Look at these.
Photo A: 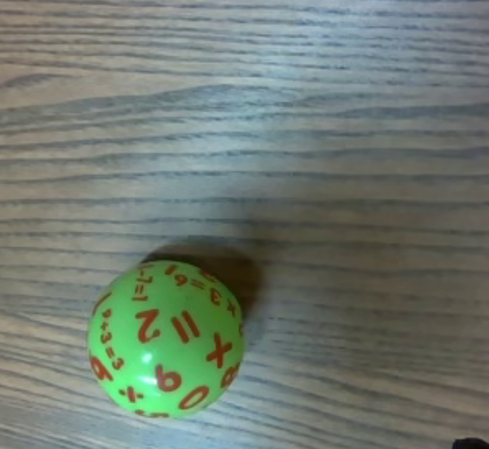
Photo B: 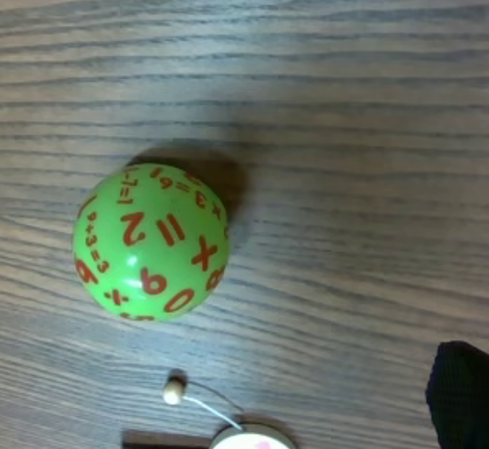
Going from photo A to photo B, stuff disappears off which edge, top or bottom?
top

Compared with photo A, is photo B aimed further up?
no

